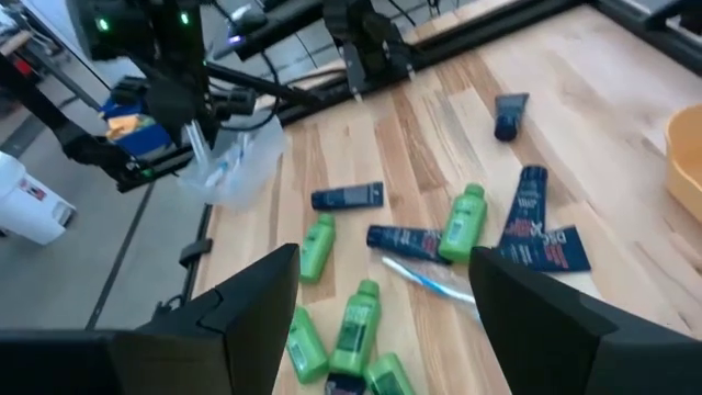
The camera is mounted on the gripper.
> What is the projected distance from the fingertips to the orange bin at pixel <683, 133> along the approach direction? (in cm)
23.9 centimeters.
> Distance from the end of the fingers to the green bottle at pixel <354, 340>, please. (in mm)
284 millimeters.
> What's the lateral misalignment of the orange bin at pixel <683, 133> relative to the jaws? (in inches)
11.9 inches right.
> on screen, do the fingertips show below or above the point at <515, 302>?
Above.
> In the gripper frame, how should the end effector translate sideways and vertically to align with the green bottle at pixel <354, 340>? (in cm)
0.8 centimeters left, then 20.7 centimeters down.
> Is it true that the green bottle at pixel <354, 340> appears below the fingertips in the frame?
Yes.
